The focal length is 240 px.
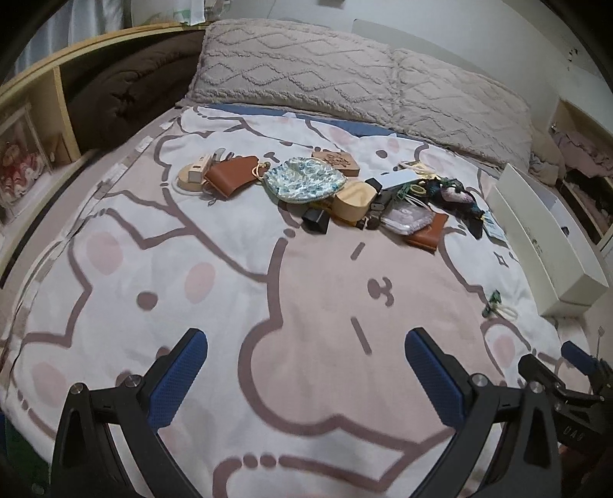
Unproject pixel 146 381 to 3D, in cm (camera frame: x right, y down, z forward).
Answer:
(-5.7, 4.3, 6.3)

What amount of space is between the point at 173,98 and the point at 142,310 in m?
0.652

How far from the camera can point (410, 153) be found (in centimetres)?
43.3

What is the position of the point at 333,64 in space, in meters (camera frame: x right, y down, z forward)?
(0.089, -0.595, 0.513)

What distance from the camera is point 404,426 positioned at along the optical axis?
5.79 inches

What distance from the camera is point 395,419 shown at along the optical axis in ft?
0.497

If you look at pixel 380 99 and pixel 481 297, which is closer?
pixel 481 297

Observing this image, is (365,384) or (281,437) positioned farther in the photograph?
(365,384)

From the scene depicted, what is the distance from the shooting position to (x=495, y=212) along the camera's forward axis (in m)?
0.381

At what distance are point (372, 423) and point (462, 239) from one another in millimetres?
286

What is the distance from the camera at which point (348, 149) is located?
0.445m

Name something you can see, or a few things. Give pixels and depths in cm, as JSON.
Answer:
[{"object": "brown leather pouch", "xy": [229, 176], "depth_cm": 28.3}, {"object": "small black cube", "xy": [315, 220], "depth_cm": 26.8}, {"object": "cartoon-print blanket", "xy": [215, 276], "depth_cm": 21.4}, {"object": "oval wooden box", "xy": [354, 201], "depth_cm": 27.7}, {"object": "blue-and-white patterned fabric pouch", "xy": [306, 179], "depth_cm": 30.9}]

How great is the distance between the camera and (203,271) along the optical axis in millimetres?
215

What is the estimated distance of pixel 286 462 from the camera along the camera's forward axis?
0.126 m

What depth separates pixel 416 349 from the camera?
3.82 inches

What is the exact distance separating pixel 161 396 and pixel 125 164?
377 millimetres

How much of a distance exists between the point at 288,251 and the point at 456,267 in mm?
220

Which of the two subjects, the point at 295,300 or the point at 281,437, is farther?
the point at 295,300
